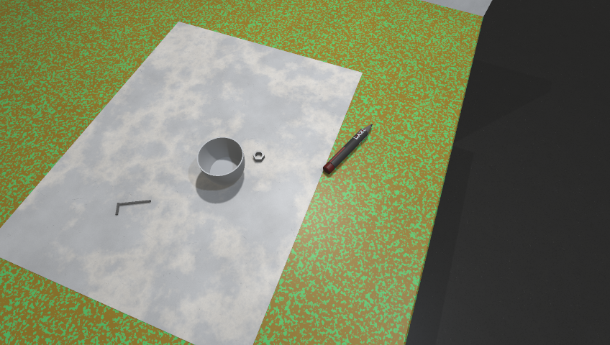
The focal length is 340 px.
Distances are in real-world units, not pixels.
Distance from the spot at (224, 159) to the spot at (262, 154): 4.8 centimeters
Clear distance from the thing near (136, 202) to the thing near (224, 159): 7.1 centimeters
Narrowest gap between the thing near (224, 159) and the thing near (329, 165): 9.6 centimeters
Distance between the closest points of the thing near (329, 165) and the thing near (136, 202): 21.0 centimeters
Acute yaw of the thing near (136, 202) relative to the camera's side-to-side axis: 7°
